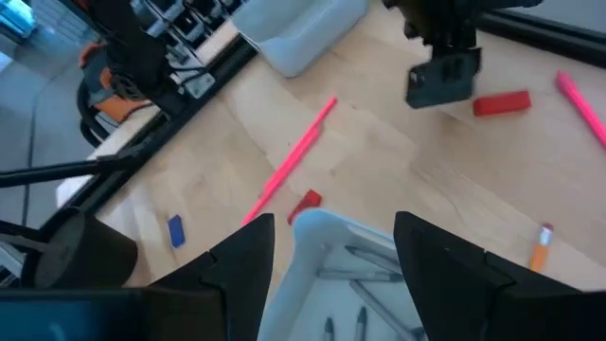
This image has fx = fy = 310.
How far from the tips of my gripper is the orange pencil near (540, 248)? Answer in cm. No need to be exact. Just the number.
23
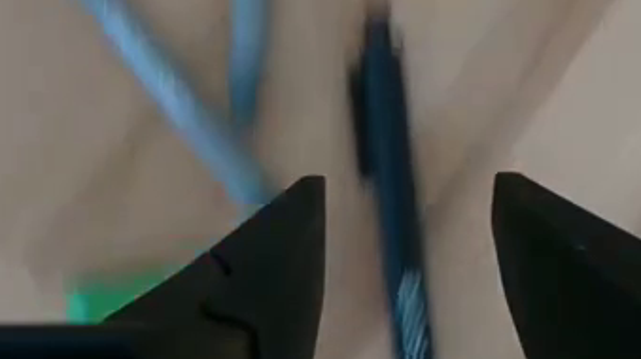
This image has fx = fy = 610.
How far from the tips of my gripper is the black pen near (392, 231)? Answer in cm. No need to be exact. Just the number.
3
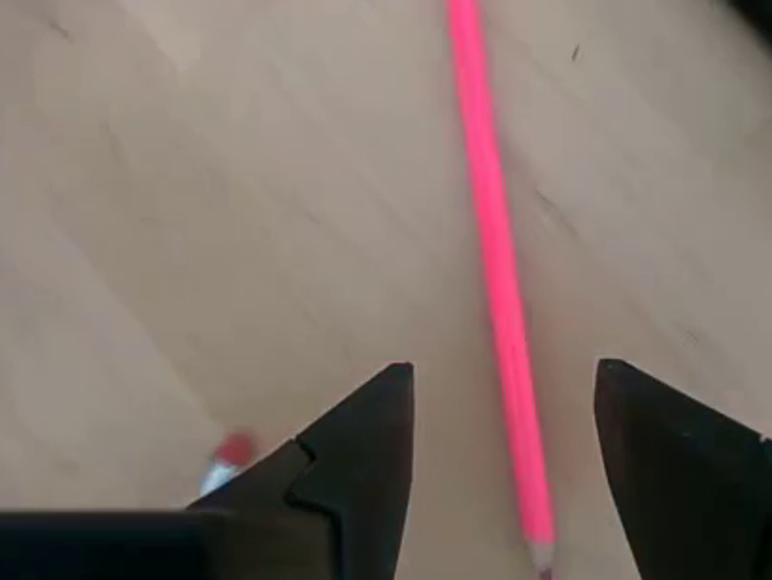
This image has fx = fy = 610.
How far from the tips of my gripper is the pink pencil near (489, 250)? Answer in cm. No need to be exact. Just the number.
4
